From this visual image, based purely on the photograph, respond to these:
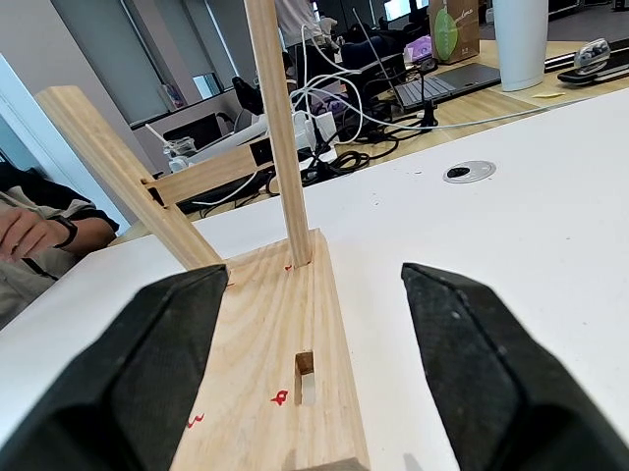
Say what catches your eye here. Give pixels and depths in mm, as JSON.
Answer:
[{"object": "board", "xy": [281, 392], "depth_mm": 180}]

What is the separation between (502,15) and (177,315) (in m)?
0.740

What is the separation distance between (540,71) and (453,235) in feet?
1.711

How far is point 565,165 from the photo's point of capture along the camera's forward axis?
31.1 centimetres

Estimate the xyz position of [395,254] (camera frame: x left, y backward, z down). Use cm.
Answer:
(-7.9, -28.9, 0.1)

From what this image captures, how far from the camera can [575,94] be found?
467 millimetres

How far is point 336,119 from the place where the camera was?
2.251 ft

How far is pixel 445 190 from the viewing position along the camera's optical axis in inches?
13.94

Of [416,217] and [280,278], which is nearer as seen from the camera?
[280,278]

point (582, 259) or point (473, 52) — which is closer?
point (582, 259)

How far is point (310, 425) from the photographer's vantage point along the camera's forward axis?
157 millimetres

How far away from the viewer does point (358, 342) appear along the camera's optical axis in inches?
8.71

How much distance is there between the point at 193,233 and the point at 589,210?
1.150 feet

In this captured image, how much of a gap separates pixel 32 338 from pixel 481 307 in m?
0.572

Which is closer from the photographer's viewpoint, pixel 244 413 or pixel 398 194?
pixel 244 413

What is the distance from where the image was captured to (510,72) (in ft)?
1.884

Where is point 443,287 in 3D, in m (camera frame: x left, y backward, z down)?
(-0.032, -0.074, 0.008)

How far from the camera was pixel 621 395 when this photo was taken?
14.0 centimetres
